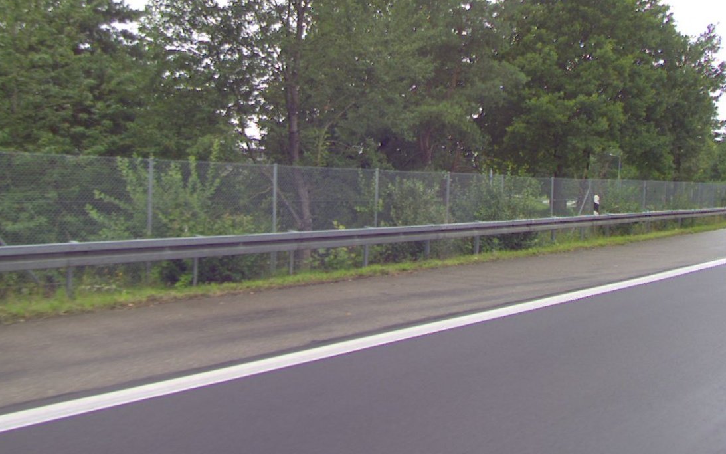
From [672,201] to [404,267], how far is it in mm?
20440

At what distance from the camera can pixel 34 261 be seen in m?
7.87

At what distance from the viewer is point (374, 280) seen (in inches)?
428

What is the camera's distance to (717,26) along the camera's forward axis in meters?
37.0

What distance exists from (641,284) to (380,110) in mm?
8597

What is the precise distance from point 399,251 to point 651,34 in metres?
19.8

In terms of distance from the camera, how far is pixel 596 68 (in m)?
26.8

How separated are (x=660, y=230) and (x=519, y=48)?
9261 millimetres

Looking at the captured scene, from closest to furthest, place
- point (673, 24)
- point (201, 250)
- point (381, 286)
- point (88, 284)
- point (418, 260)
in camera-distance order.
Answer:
1. point (88, 284)
2. point (201, 250)
3. point (381, 286)
4. point (418, 260)
5. point (673, 24)

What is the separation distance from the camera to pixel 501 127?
1139 inches

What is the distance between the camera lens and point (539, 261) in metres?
14.5

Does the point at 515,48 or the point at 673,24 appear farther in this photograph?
the point at 673,24

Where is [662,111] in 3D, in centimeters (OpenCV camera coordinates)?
(1414, -533, 3282)

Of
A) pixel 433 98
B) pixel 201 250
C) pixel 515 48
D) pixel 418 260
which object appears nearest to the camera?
pixel 201 250

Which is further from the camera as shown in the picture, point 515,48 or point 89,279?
point 515,48

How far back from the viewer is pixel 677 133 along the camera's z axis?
115ft

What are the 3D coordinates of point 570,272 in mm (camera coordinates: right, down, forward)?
(3723, 784, 12525)

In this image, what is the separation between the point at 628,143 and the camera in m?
29.8

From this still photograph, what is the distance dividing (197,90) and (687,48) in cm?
2655

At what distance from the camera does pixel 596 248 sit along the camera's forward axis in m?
18.4

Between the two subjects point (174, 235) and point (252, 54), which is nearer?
point (174, 235)

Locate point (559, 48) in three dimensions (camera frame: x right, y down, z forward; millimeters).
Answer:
(8013, -7094, 27745)

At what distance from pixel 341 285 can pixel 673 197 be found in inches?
880
